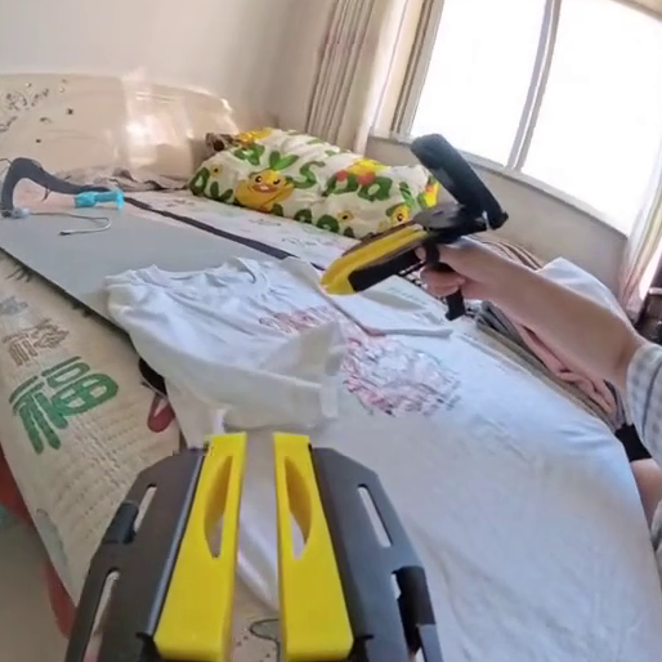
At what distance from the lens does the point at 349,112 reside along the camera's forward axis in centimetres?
228.3

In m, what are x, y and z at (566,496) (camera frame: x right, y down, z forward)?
(0.270, 0.160, 0.332)

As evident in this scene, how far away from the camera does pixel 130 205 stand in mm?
1299

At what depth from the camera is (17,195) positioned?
104.1cm

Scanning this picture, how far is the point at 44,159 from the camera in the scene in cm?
148.5

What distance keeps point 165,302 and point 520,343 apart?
0.78 metres

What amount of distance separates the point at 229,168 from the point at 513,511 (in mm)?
1827

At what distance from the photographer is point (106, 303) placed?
0.43 metres

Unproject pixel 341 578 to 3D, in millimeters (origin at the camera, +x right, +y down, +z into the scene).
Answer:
(4, 50, 63)

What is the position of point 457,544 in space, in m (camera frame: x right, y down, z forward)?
(0.103, 0.152, 0.234)

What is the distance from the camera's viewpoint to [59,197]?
122.8 cm

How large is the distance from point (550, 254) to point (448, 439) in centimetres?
201.5

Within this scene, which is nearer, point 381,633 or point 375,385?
point 381,633

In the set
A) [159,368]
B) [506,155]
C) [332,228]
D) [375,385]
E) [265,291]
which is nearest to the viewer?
[159,368]

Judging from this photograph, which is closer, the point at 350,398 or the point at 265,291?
the point at 350,398

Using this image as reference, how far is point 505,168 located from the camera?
2054 millimetres

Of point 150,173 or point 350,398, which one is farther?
point 150,173

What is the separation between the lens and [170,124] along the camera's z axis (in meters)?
2.09

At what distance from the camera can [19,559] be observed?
44.4 centimetres

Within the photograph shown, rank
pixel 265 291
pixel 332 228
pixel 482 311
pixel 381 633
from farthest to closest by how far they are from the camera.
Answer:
pixel 332 228
pixel 482 311
pixel 265 291
pixel 381 633

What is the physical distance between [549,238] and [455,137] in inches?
37.84

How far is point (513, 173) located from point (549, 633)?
2.39 m

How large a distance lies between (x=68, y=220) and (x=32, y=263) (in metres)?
0.47
